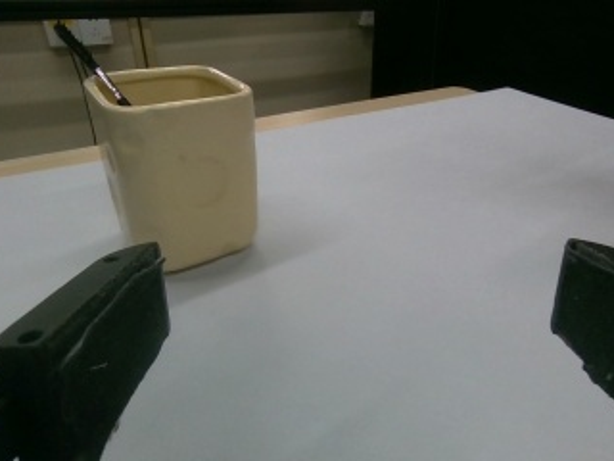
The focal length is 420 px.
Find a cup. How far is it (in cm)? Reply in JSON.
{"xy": [175, 139], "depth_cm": 21.9}
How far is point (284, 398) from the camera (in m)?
0.196
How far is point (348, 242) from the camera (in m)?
0.305
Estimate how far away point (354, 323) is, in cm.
23.9
